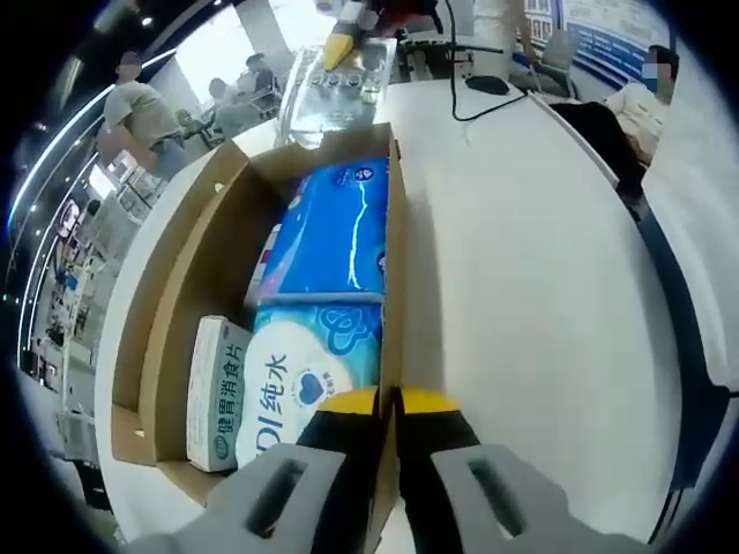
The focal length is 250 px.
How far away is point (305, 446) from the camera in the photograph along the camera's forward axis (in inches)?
2.56

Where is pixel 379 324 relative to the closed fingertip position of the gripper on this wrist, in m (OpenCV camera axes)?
(0.001, -0.028, 0.007)

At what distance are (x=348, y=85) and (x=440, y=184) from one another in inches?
5.99

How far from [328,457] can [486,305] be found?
0.168 meters

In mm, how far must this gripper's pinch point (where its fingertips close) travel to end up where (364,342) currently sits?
21

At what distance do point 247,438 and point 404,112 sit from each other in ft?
1.655

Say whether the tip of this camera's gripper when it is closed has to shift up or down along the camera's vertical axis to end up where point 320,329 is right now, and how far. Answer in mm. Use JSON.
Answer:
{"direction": "up", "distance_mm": 25}

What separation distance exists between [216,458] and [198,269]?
5.65 inches

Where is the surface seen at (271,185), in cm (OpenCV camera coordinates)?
(-11.7, -10.5, 22.8)

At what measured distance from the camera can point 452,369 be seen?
0.171m

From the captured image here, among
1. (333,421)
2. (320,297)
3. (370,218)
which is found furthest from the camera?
(370,218)

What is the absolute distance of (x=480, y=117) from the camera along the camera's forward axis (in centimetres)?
32.8

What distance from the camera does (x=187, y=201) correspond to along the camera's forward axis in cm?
24.8

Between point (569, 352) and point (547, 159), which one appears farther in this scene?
point (547, 159)

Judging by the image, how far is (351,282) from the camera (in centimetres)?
14.2

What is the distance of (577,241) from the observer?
0.628 feet

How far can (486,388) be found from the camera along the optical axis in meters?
0.158

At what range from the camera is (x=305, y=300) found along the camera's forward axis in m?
0.142

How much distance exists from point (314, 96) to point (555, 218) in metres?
0.283

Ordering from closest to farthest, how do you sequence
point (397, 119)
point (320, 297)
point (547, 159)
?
point (320, 297), point (547, 159), point (397, 119)

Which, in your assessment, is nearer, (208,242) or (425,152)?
(208,242)

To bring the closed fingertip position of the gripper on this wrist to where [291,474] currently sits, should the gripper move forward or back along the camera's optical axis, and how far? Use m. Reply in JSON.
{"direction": "back", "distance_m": 0.073}

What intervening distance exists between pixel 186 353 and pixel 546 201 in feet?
1.230

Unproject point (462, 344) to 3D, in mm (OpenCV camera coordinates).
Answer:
(62, 47, 178)

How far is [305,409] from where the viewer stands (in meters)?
0.111

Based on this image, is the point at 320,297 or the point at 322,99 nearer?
the point at 320,297

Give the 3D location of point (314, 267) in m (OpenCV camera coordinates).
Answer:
(-0.043, -0.011, 0.153)
